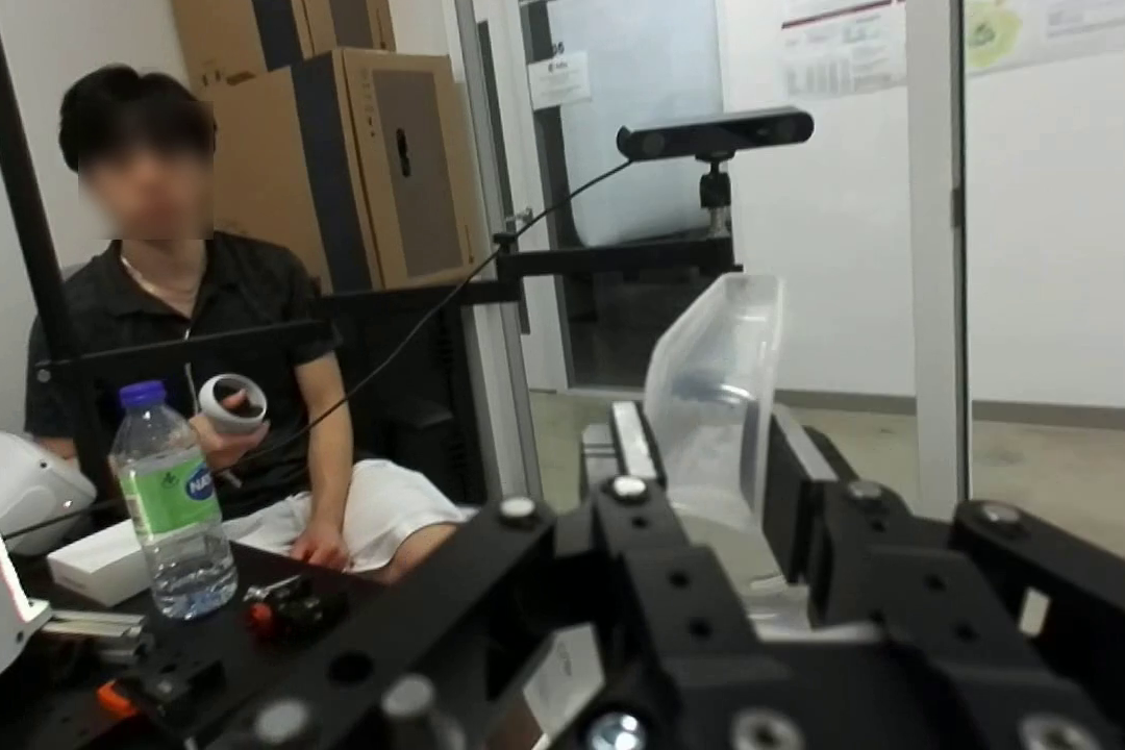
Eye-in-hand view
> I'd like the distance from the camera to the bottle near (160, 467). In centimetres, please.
65.1 cm.
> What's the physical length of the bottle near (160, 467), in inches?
8.2 in.
